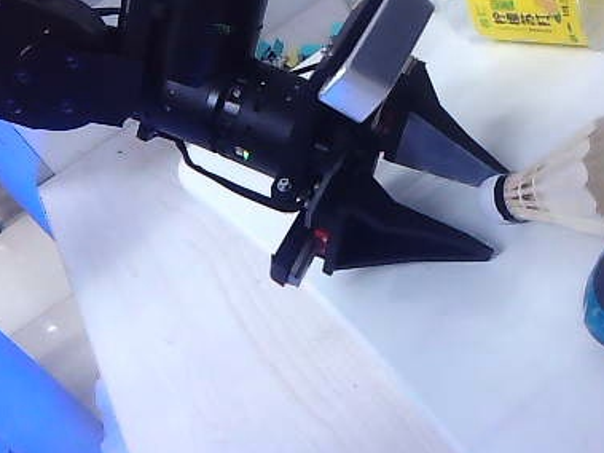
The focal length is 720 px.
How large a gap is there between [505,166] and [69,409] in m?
0.778

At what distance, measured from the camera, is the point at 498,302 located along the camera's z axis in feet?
1.141

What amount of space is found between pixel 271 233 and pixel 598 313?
9.06 inches

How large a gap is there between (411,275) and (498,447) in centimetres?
11.4

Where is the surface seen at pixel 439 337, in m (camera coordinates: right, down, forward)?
(0.067, 0.054, 0.350)

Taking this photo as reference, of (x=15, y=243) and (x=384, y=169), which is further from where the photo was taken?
(x=15, y=243)

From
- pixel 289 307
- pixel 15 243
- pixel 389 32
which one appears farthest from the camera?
pixel 15 243

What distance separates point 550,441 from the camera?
0.288 m

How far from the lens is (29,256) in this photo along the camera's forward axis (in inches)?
94.67

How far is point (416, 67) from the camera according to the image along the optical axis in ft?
1.243

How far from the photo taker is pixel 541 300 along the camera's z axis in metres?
0.337

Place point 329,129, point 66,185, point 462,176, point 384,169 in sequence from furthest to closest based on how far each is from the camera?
point 66,185 → point 384,169 → point 462,176 → point 329,129

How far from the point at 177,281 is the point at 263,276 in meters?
0.082

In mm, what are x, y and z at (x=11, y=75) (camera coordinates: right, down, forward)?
(-134, -70, 347)

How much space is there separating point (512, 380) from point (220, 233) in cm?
33.1

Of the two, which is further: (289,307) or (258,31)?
(289,307)

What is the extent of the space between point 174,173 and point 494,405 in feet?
1.515

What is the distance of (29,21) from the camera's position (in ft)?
1.105

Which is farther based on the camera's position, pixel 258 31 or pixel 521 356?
pixel 258 31

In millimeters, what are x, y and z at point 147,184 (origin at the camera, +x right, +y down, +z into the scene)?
(-149, -41, 712)

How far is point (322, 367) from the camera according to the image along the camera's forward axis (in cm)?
44.9

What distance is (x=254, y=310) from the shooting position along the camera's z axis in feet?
1.690

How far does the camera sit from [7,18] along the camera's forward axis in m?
0.335
